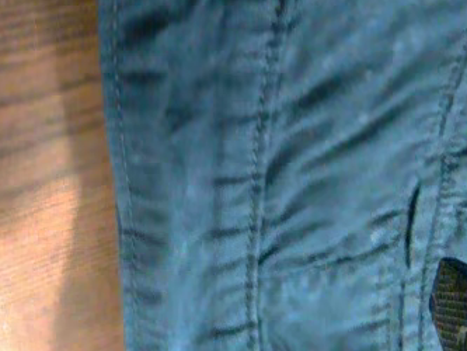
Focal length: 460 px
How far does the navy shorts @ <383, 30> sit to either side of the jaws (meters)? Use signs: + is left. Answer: -0.051
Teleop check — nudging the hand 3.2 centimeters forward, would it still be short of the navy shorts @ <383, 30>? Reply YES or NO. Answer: YES
